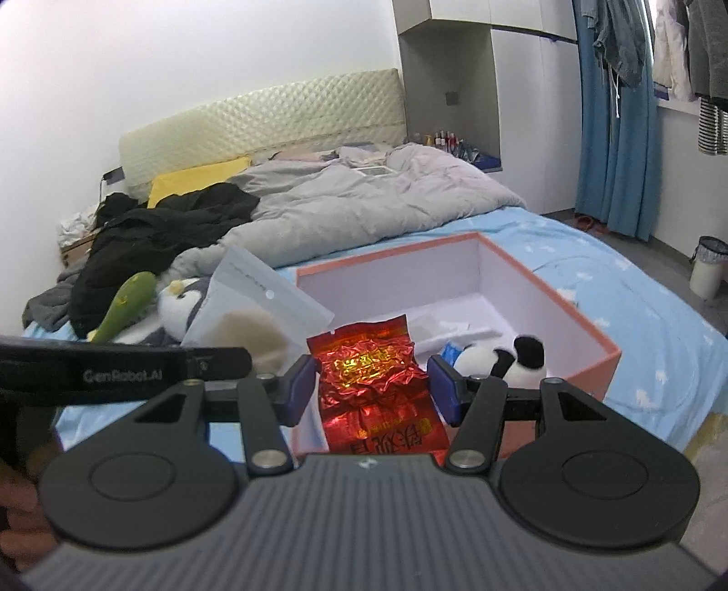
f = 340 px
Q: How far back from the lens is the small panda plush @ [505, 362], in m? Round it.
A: 0.33 metres.
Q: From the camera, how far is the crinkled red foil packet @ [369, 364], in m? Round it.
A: 0.14 metres.
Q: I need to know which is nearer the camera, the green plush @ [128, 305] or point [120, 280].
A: The green plush @ [128, 305].
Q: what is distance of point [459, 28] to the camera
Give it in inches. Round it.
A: 57 inches.
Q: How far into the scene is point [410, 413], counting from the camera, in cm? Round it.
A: 12 centimetres.
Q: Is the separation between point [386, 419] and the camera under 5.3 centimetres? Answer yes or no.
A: No.
